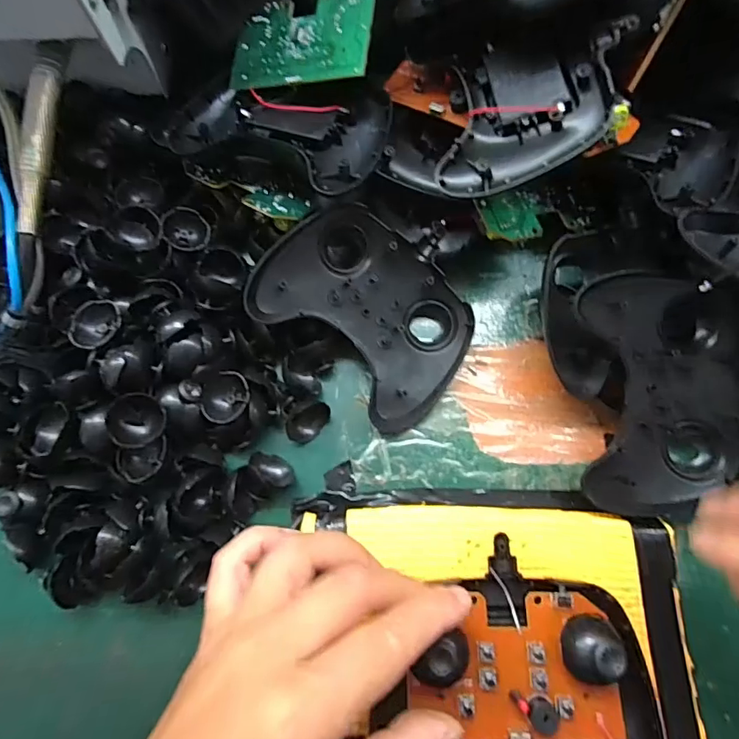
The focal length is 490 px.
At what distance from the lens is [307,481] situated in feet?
0.912

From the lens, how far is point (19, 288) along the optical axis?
0.259 m

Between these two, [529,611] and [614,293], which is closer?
[529,611]

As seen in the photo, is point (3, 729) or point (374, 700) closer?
point (374, 700)

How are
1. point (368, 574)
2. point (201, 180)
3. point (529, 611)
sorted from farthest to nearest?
1. point (201, 180)
2. point (529, 611)
3. point (368, 574)

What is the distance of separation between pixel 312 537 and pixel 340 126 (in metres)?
0.220

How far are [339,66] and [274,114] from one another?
4.8 cm

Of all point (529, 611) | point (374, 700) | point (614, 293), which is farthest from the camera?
point (614, 293)

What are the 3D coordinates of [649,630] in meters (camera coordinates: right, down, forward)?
(0.137, 0.126, 0.250)

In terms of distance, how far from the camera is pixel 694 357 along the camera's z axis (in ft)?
0.861

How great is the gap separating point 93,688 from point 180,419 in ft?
0.440

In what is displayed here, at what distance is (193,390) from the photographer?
0.261m

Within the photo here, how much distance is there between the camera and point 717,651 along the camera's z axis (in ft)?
0.852

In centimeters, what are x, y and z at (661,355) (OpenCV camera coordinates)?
(16.0, -0.9, 26.4)

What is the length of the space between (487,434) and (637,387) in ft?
0.277

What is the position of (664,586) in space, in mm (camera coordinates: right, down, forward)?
(148, 107, 255)

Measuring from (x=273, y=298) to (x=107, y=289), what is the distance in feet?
0.335

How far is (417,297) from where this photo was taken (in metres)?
0.290

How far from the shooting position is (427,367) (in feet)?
0.942

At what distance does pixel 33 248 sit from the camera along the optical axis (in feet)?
0.847

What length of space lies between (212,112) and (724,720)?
430mm

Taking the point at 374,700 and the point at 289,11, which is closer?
the point at 374,700

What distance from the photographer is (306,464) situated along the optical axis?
281 mm
